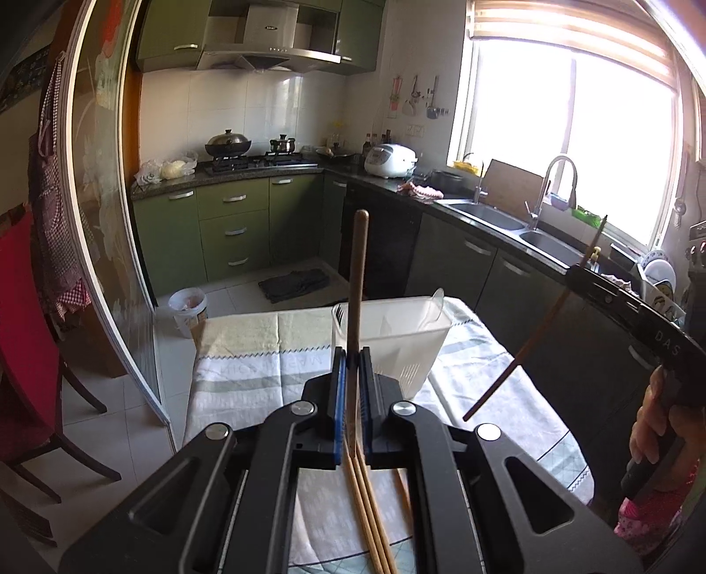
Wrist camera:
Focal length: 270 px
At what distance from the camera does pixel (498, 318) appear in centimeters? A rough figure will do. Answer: 98 centimetres
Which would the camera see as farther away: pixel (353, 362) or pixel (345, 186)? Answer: pixel (345, 186)
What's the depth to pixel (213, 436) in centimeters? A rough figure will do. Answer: 6 centimetres
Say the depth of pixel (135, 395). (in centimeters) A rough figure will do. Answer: 95 centimetres
